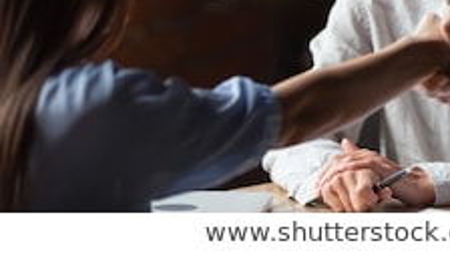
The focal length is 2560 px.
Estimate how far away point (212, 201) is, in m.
2.688
